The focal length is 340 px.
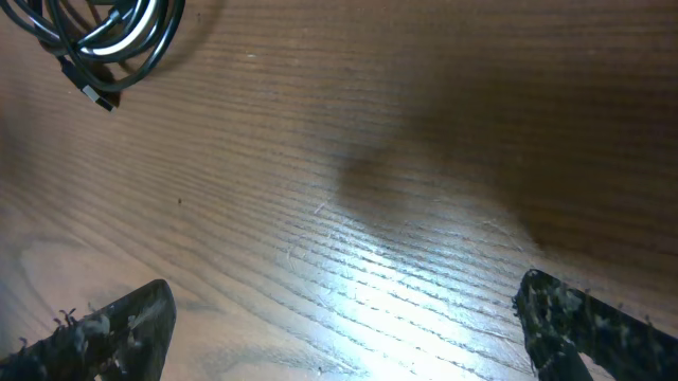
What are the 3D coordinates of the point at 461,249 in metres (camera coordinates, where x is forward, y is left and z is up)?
(0.124, -0.045, -0.022)

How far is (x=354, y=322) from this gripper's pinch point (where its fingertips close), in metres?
0.057

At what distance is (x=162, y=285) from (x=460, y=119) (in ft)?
0.350

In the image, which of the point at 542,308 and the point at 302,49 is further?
the point at 302,49

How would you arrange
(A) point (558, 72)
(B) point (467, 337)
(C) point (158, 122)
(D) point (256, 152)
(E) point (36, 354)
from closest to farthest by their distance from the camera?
(E) point (36, 354), (A) point (558, 72), (B) point (467, 337), (D) point (256, 152), (C) point (158, 122)

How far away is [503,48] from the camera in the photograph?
0.367 feet

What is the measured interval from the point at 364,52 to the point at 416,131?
1.45 inches

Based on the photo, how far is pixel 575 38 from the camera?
0.103 m

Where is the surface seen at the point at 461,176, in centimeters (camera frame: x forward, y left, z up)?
(12.2, -4.4, 0.5)

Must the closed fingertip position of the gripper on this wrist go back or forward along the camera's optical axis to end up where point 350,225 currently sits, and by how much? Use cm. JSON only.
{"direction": "forward", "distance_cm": 4.7}

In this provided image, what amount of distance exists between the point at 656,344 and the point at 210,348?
186mm

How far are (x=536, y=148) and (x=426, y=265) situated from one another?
5.6cm

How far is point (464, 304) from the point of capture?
0.126m

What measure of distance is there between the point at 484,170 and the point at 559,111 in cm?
2.9

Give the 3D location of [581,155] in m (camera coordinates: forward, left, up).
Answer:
(0.106, -0.076, 0.011)

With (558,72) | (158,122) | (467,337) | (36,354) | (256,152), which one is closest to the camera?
(36,354)

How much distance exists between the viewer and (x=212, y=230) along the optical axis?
0.175 metres

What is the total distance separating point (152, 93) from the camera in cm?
18.4

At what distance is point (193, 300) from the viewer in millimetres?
187

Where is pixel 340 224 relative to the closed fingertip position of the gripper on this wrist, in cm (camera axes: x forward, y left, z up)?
(4.9, -0.2, 2.0)

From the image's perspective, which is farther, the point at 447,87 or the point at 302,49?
the point at 302,49

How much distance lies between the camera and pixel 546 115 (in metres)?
0.109

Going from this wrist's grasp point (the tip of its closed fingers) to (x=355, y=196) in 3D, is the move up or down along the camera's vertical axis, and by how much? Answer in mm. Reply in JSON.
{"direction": "up", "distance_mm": 32}

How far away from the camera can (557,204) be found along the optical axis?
0.361 feet

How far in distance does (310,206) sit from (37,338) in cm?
27.4

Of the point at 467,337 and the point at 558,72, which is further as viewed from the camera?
the point at 467,337

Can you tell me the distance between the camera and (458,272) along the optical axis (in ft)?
0.412
